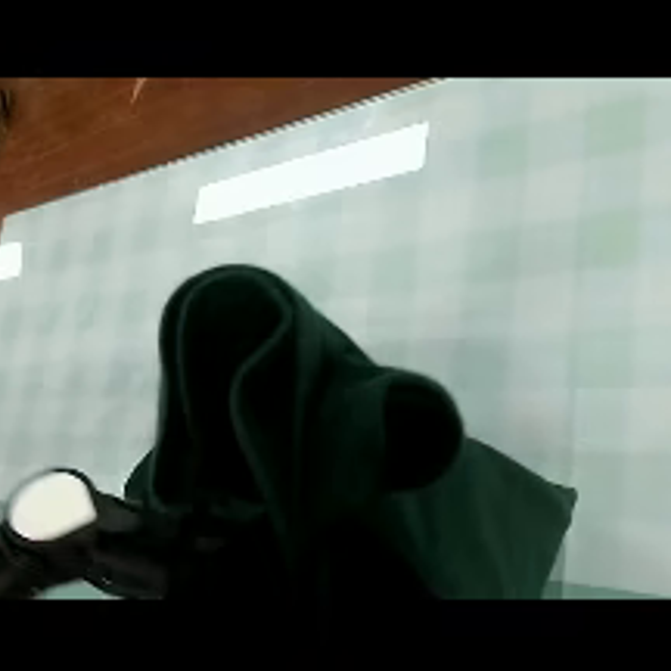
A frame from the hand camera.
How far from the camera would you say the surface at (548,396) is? The depth is 45 centimeters.
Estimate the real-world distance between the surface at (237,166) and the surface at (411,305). Estimated: 26 centimeters.
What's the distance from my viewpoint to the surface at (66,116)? It's 231 centimeters away.
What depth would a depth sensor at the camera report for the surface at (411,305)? That's 52 centimeters.
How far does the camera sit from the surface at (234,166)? Approximately 69 centimeters.
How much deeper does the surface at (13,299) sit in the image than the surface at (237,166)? My estimate is 17 centimeters.
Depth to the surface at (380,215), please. That's 57 centimeters.
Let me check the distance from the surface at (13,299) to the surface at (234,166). roughly 36 centimeters
